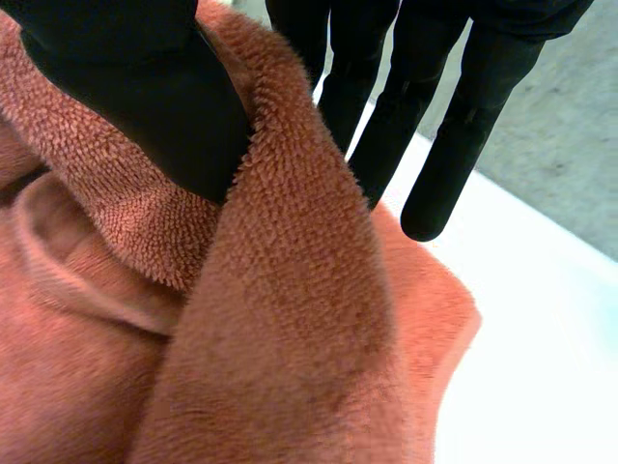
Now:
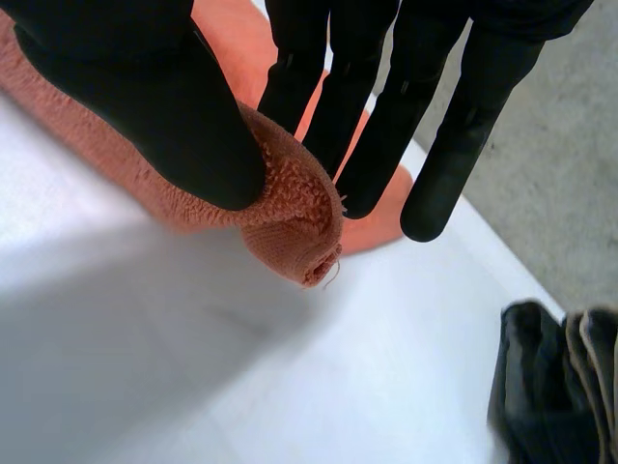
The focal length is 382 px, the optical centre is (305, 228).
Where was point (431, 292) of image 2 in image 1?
[568, 304]
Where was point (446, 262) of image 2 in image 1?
[564, 276]
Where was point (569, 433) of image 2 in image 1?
out of view
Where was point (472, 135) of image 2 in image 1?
on the gripper
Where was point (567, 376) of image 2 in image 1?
out of view
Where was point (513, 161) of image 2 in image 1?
[583, 174]
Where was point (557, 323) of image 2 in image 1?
out of view
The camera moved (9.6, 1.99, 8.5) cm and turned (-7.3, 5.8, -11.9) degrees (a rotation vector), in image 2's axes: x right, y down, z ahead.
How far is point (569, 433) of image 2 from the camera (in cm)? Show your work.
Match in image 1: out of view, so can't triangulate
Estimated depth ~ 20.4 cm
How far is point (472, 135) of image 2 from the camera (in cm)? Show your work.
Match in image 1: it moves with the camera, so can't triangulate
Estimated depth ~ 11.7 cm
